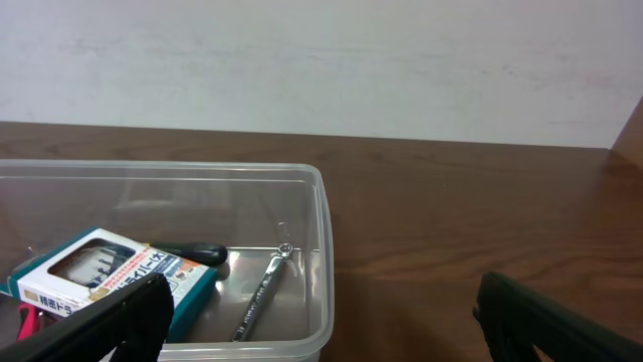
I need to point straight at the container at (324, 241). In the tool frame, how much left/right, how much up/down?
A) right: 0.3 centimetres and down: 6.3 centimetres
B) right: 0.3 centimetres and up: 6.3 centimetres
A) right: 0.3 centimetres and down: 6.3 centimetres
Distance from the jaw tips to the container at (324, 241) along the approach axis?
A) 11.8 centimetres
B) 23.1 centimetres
A) 11.8 centimetres
